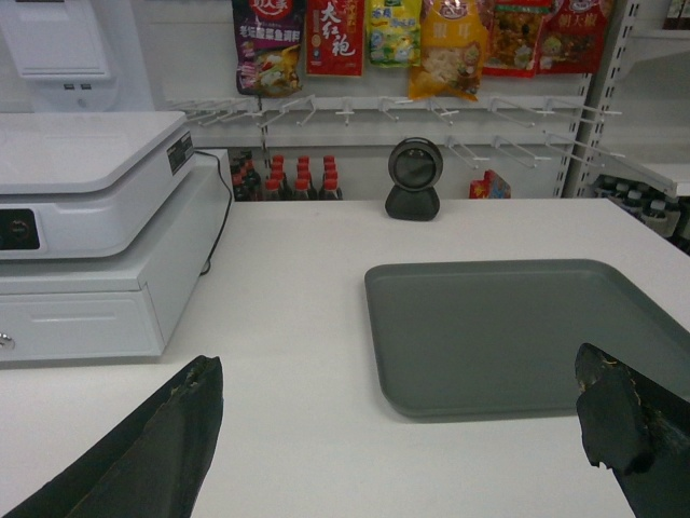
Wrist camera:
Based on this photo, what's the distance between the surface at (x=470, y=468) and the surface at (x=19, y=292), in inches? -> About 16.7 inches, straight-line.
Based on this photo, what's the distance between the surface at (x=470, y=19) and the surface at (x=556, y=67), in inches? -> About 10.5 inches, straight-line.
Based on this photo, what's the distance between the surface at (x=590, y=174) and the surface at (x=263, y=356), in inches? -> About 47.4 inches, straight-line.
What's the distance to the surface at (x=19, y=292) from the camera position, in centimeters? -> Roughly 39.3 centimeters from the viewpoint.
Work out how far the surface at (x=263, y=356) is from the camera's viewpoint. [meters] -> Its depth is about 0.460 meters.
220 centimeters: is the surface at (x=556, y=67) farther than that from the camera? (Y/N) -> N
